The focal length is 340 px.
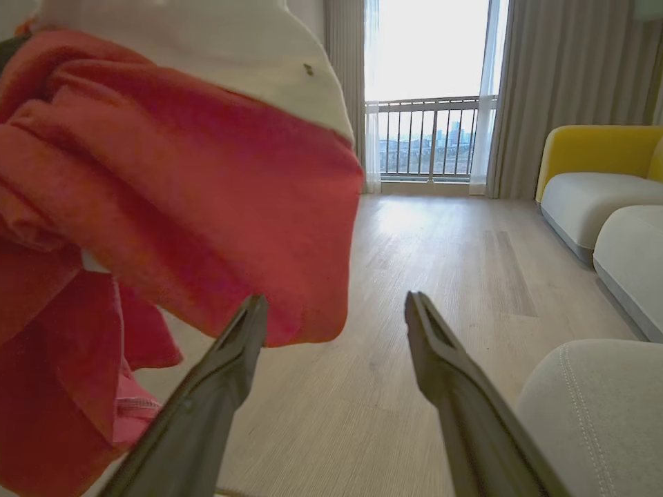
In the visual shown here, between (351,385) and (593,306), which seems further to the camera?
(593,306)

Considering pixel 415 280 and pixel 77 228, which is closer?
pixel 77 228

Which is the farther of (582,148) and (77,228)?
(582,148)

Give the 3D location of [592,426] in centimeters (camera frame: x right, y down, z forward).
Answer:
(25.9, 17.7, 33.3)

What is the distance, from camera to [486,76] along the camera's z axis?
3.227 m

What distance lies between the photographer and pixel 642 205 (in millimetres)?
1420

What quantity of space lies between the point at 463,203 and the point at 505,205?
342 millimetres

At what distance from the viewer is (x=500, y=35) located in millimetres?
3044

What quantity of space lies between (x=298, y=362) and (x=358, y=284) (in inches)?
22.58

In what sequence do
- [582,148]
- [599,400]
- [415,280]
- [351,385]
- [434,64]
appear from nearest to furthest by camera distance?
1. [599,400]
2. [351,385]
3. [415,280]
4. [582,148]
5. [434,64]

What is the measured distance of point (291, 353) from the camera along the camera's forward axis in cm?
101.6

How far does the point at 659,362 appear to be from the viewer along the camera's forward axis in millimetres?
393

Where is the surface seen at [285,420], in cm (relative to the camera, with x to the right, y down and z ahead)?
(-10.5, 39.7, 78.5)

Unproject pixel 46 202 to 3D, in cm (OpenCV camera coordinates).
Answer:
(-10.1, -1.6, 12.0)

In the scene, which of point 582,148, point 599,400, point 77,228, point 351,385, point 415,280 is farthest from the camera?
point 582,148

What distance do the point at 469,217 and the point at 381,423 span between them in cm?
216.9

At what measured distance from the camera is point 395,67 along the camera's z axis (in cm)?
348.4

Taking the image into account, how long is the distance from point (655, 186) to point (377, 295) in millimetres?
1501

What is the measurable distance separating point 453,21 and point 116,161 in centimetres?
393.1

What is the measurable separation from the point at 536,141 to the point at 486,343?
9.249ft

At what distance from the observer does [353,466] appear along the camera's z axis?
0.671 meters

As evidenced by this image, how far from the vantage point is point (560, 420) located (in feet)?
1.225

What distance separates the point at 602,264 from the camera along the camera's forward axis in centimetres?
136.5
